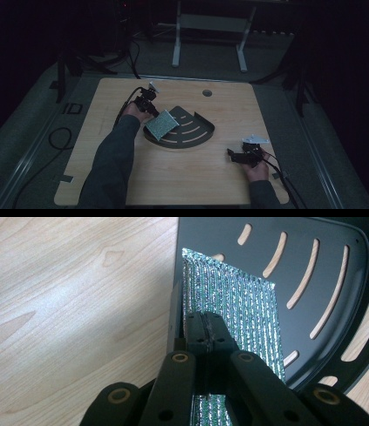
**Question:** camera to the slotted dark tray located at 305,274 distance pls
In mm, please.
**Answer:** 197

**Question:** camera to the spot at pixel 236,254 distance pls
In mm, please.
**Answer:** 183

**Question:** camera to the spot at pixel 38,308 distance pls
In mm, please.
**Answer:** 146

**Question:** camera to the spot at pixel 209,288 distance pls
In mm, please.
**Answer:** 139

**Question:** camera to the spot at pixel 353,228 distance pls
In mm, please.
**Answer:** 213

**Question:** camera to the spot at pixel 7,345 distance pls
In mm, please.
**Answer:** 140

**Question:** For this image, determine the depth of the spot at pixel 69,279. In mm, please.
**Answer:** 152

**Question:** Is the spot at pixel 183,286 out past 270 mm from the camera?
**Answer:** Nope.

